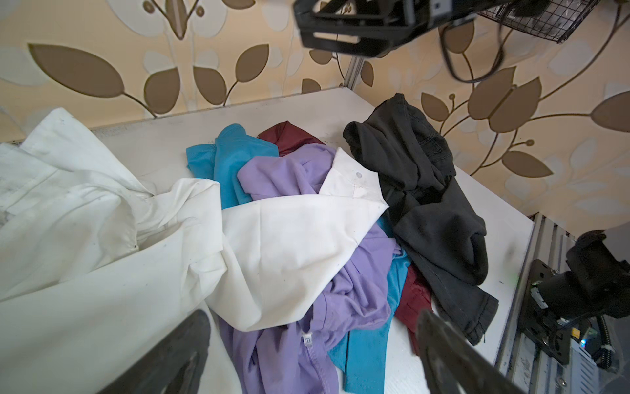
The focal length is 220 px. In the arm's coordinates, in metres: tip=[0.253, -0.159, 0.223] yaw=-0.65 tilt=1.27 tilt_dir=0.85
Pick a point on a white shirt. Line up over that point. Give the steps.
White shirt: at (273, 245)
Where the gripper would land: (269, 391)
Gap right in the picture ≈ -0.018 m
Gap up in the picture ≈ 0.139 m
Picture right, in the arm's axes = (cos(yaw), sin(yaw)) = (cos(-0.65), sin(-0.65)) = (0.796, -0.605)
Picture up, in the arm's axes = (-sin(yaw), cos(yaw)) = (0.605, 0.796)
Move = gap right * picture right + gap up * picture up = -0.018 * (0.796, -0.605) + 0.139 * (0.605, 0.796) = (0.070, 0.122) m
Goal = tip + move = (0.253, -0.159) + (0.070, 0.122) = (0.323, -0.037) m
Length of the move = sqrt(0.070^2 + 0.122^2) = 0.141 m
Lined up already (within 0.02 m)? 0.141 >= 0.02, so no
